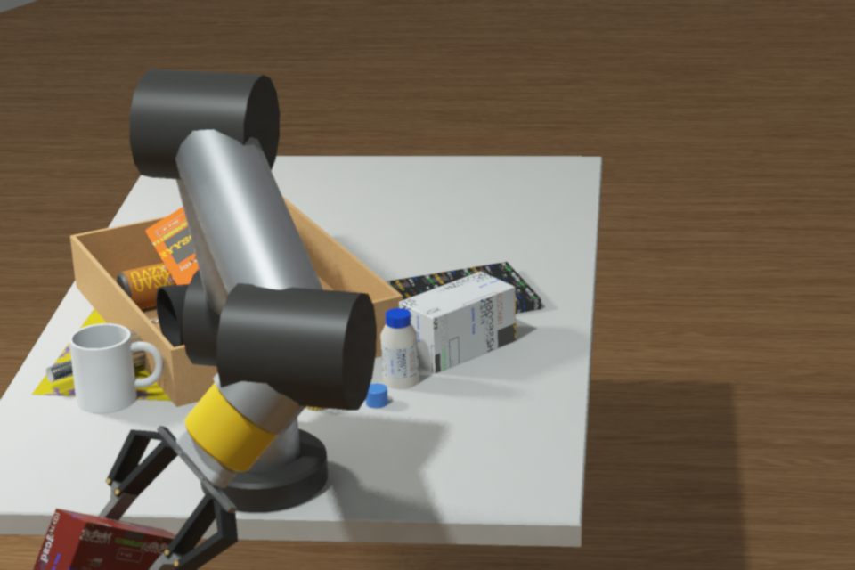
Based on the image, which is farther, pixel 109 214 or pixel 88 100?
pixel 88 100

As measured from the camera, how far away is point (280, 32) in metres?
5.95

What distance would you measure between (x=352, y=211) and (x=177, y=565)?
1193 millimetres

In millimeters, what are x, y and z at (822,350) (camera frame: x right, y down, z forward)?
(762, 126, 3921)

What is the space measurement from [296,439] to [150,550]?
13.98 inches

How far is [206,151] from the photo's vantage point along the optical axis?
6.277ft

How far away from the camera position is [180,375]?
7.846ft

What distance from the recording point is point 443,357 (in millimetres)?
2460

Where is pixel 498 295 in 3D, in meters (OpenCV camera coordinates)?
(0.087, 0.013, 2.489)

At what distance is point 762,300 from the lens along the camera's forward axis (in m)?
4.14

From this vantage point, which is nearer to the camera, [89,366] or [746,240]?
[89,366]

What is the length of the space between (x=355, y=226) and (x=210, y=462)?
110.2 cm

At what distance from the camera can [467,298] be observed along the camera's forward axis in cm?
247.6

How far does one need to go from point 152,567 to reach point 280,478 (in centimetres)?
35.6

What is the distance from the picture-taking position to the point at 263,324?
70.02 inches

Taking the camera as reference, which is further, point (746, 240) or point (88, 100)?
point (88, 100)

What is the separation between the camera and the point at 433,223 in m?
2.90
